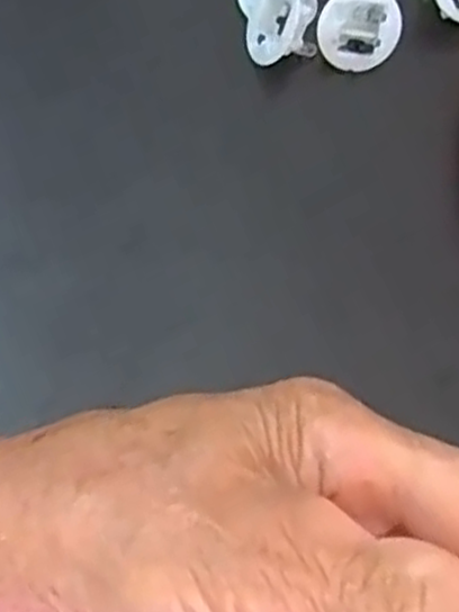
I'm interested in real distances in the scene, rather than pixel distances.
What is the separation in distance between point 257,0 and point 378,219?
20.7 cm

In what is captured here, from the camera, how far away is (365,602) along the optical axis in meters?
0.16

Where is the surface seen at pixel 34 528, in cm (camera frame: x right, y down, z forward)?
(-3.9, 4.4, 16.8)

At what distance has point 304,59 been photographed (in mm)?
325

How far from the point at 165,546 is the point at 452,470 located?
66 mm

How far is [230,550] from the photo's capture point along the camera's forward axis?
16.1 centimetres

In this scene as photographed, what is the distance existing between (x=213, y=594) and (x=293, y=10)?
0.21 meters

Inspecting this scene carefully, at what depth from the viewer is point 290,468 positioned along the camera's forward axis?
0.18 m

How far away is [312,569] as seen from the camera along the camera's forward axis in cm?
16.1

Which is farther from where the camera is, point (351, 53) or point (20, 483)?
point (351, 53)

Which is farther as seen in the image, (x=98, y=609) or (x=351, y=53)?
(x=351, y=53)

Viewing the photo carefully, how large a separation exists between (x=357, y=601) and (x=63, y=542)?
0.06 metres

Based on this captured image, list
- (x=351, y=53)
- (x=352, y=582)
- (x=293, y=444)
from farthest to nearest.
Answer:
(x=351, y=53) > (x=293, y=444) > (x=352, y=582)

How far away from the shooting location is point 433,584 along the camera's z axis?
0.537 ft

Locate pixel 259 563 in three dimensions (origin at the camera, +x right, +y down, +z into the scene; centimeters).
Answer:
(0.6, 4.8, 16.0)

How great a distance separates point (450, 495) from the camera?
0.605ft

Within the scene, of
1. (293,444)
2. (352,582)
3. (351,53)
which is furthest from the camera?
(351,53)

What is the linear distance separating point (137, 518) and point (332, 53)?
0.707 ft

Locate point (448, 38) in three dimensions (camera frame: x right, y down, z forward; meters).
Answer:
(0.095, -0.116, 0.350)

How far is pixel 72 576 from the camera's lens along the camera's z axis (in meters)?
0.17

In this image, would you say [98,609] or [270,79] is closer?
[98,609]

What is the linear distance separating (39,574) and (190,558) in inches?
1.25
